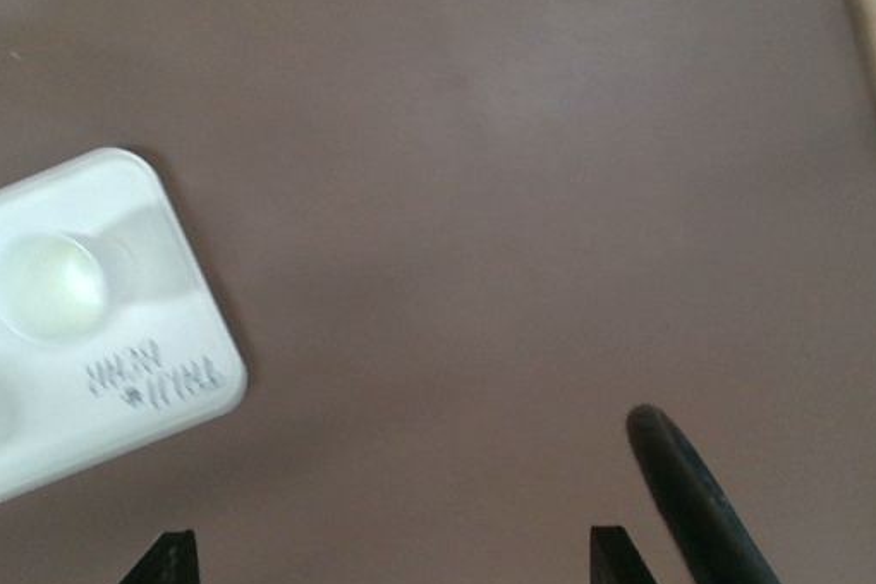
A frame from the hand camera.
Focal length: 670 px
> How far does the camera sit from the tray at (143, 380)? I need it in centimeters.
~53.6 centimeters
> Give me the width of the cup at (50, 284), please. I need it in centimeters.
~8.3 centimeters
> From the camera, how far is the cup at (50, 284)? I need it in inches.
~20.5 inches
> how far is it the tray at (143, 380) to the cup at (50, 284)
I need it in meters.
~0.104 meters
